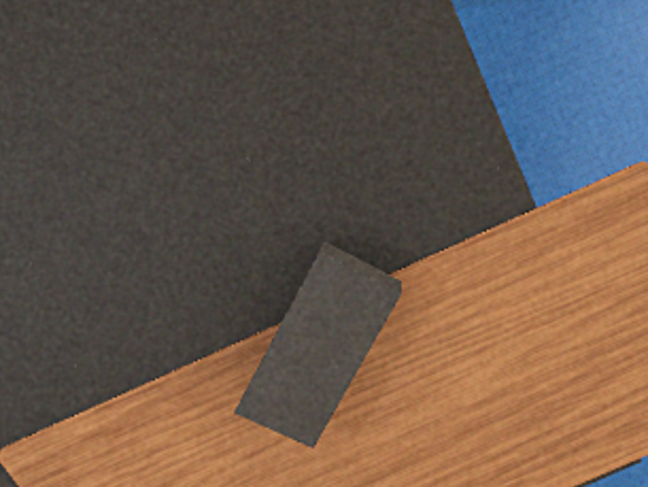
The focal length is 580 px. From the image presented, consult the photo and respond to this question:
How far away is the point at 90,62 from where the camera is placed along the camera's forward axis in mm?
450

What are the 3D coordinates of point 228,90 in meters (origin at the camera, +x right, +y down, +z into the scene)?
(-0.064, -0.109, 0.441)

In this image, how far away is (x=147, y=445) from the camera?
1.670 ft

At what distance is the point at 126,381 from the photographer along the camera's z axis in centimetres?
50.1

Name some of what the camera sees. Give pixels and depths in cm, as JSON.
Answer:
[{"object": "box", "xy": [319, 345], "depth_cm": 43.7}]

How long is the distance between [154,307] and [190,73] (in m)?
0.178

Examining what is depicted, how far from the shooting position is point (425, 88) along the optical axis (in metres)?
0.423

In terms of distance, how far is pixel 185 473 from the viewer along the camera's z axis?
1.677 feet

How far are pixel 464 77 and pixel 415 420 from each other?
27.6 cm

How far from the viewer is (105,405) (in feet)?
1.656

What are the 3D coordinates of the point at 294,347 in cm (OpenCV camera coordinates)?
(-1.9, 7.7, 44.0)

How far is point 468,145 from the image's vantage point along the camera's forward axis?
1.402ft

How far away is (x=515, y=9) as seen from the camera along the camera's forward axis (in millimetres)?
1050
